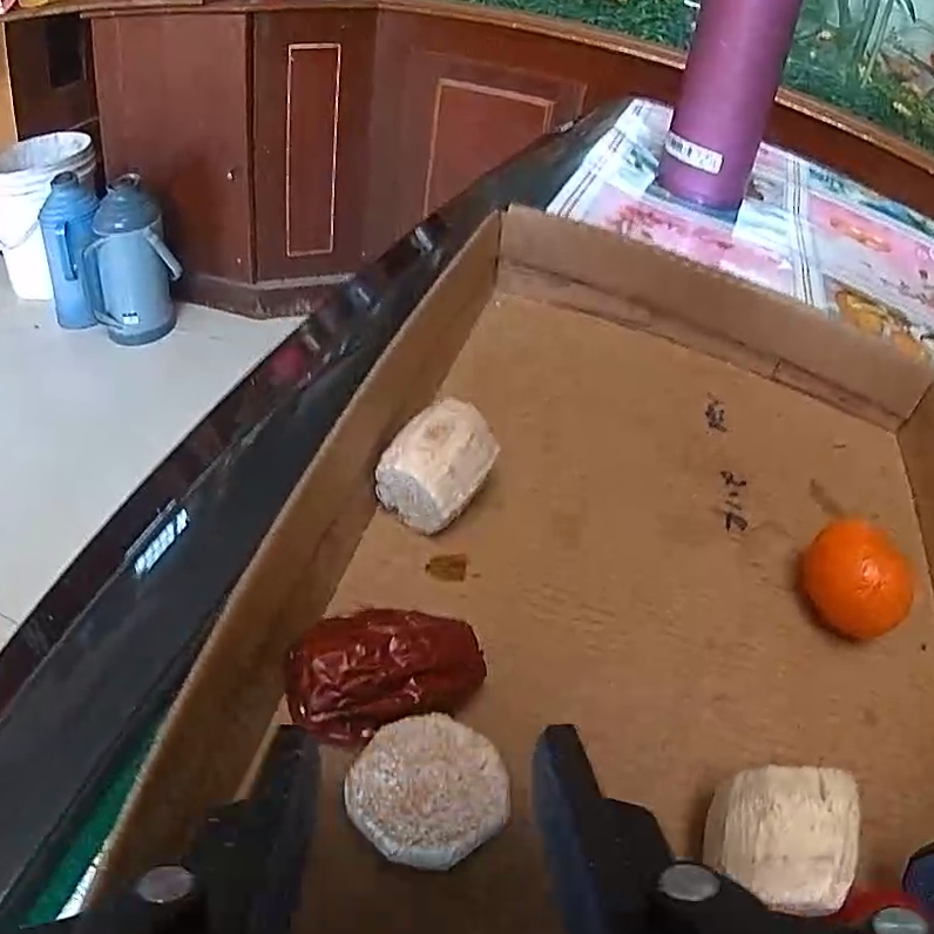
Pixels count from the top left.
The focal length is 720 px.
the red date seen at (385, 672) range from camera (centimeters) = 15
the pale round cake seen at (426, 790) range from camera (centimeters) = 13
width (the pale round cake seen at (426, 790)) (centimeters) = 3
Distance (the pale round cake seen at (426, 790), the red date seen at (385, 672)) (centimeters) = 3
